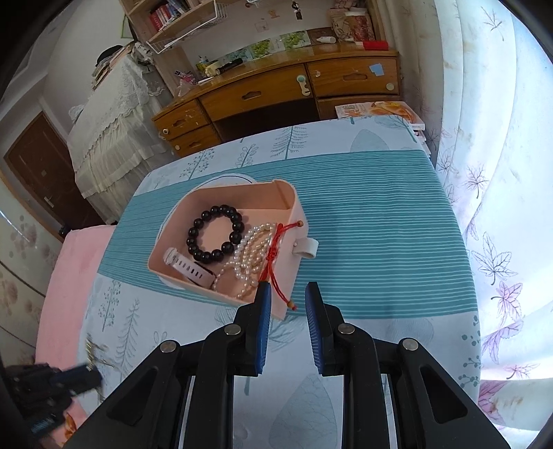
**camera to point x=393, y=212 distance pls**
It's 20.9 centimetres away.

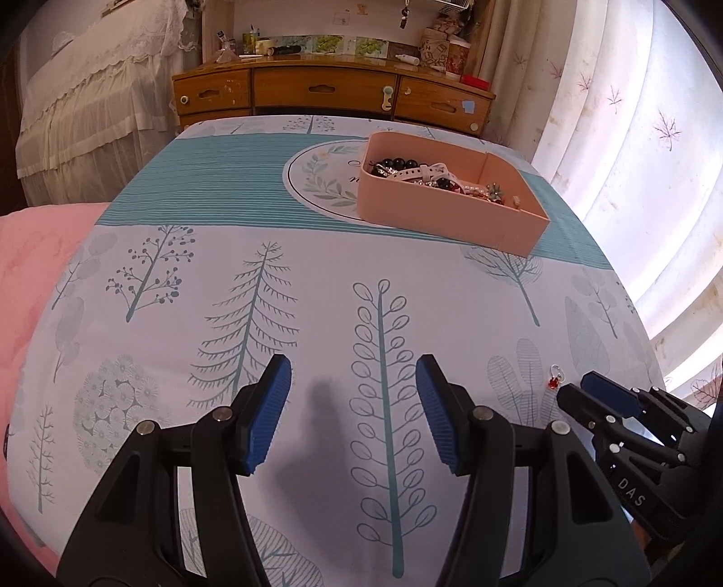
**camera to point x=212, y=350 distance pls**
It's 15.1 centimetres away.

